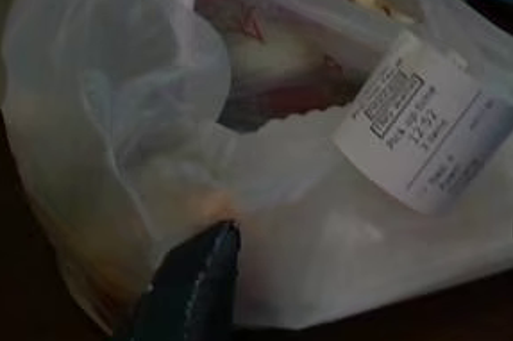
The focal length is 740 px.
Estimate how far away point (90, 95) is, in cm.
28.0
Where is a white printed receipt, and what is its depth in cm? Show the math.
Position in the image: (422, 129)
Opposite edges: (378, 185), (465, 72)
Size in the image = √((465 − 378)² + (185 − 72)²) = 143 px
True size ≈ 5.2 cm
Depth = focal length × true size ÷ size in the image = 740 × 5.2 ÷ 143 = 26.9 cm
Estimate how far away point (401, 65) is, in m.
0.281
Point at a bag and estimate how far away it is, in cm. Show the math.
Position in the image: (124, 81)
Opposite edges: (13, 150), (478, 14)
Size in the image = √((478 − 13)² + (150 − 14)²) = 484 px
True size ≈ 20.9 cm
Depth = focal length × true size ÷ size in the image = 740 × 20.9 ÷ 484 = 32.0 cm
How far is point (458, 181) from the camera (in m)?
0.276
